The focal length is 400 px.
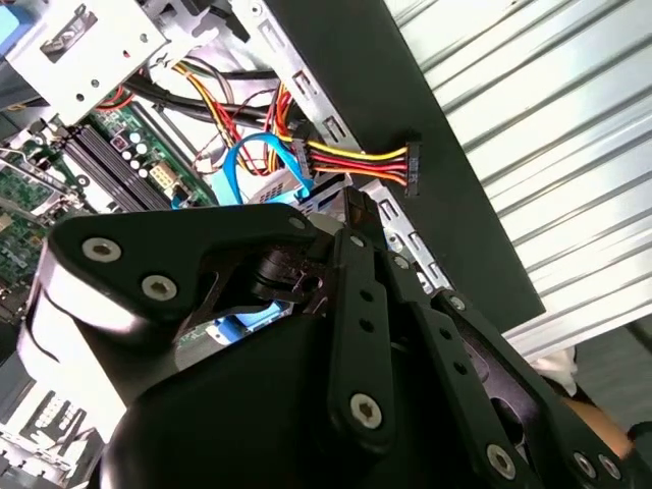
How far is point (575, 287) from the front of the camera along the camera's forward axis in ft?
1.437

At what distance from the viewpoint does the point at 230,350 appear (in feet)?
0.240

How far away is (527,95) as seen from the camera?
0.336 m

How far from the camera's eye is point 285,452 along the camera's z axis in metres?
0.061

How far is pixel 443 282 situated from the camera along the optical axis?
219mm

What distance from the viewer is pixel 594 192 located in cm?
38.2

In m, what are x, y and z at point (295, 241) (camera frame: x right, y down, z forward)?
(-0.008, 0.000, 0.110)

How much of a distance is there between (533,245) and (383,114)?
0.315 metres

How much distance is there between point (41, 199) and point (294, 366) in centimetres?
38.4

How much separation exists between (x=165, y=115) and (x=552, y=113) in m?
0.329

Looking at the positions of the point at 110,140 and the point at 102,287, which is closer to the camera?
the point at 102,287

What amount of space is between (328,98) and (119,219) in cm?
11.1

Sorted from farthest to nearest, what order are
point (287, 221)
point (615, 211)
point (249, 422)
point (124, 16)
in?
point (615, 211) > point (124, 16) > point (287, 221) > point (249, 422)

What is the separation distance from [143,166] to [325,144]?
0.224 meters

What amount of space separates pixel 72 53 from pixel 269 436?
0.178m

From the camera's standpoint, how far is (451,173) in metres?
0.182

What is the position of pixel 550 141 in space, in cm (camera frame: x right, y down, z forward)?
(20.2, -9.1, 35.7)

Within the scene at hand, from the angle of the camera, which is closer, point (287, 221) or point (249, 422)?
point (249, 422)

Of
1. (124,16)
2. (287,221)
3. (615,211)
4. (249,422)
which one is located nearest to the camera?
(249,422)

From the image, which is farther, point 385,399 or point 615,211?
point 615,211

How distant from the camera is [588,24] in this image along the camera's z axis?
1.010 ft

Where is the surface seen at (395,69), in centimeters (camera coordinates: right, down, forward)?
(2.8, -6.8, 15.9)

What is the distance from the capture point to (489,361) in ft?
0.357
